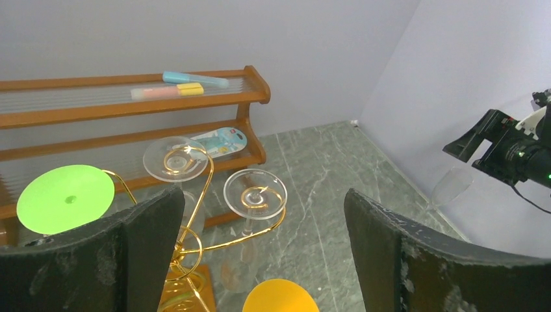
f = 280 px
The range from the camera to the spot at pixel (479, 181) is 781 millimetres.
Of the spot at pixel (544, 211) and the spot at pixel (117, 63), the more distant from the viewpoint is the spot at pixel (544, 211).
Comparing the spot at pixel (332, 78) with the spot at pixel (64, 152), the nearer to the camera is the spot at pixel (64, 152).
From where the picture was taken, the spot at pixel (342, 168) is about 887 millimetres away.
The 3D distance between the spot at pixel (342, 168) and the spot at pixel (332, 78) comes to 282 millimetres.
